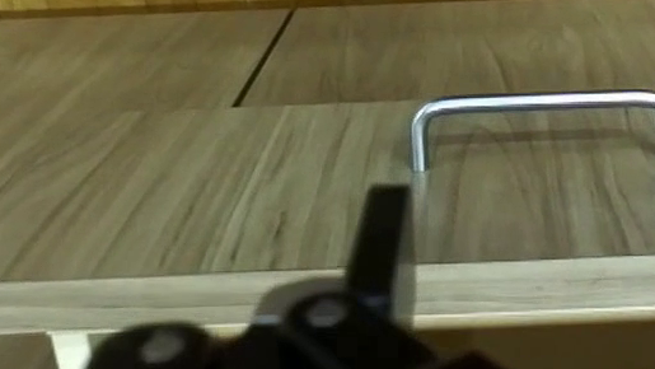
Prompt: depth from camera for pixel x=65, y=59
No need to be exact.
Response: 93 centimeters

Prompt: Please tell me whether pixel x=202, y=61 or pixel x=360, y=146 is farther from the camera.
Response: pixel x=202, y=61

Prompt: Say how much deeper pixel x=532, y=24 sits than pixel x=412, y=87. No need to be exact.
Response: 14 centimeters

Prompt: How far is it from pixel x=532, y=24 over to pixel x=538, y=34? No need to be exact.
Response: 4 centimeters

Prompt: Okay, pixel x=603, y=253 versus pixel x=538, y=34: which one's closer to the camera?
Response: pixel x=603, y=253

